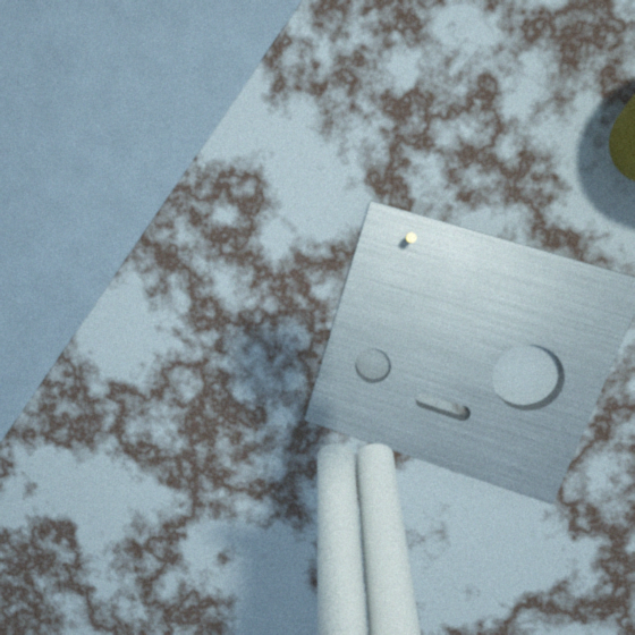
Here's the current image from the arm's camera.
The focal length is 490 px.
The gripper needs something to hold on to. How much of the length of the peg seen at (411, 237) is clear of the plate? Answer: 1.2 inches.
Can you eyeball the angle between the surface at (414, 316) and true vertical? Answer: 90 deg.
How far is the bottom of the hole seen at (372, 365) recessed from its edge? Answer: 0.5 inches.
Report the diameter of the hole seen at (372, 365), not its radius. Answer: 1.0 inches.
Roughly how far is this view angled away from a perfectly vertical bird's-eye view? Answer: 13 deg.
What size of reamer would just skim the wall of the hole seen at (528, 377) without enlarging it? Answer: 1.8 inches.
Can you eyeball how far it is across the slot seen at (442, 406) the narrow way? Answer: 0.4 inches.
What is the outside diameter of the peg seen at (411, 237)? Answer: 0.2 inches.
